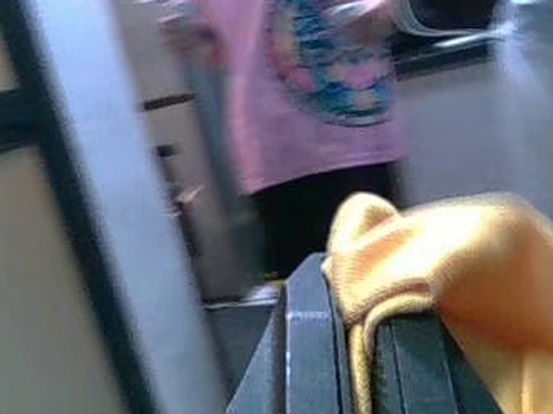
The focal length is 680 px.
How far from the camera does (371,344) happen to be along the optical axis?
8.2 centimetres

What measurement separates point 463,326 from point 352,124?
1139 mm

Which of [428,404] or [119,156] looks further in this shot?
[119,156]

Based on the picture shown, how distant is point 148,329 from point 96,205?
234mm

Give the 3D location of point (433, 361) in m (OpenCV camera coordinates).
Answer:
(0.018, 0.018, 0.079)

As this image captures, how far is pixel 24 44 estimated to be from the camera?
100.6cm

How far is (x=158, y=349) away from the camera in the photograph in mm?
1177

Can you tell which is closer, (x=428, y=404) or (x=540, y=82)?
(x=428, y=404)

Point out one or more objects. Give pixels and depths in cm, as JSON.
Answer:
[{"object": "yellow-orange cloth", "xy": [532, 341], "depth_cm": 10.0}]

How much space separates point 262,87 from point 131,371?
1.785 feet

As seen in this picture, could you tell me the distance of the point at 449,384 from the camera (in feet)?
0.250

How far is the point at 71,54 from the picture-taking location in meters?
1.089

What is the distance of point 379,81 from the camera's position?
124.5 centimetres

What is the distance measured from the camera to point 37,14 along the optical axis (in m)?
1.034

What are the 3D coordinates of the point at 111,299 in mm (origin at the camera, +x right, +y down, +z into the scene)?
(-269, 149, 1103)

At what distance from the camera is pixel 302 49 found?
1213mm
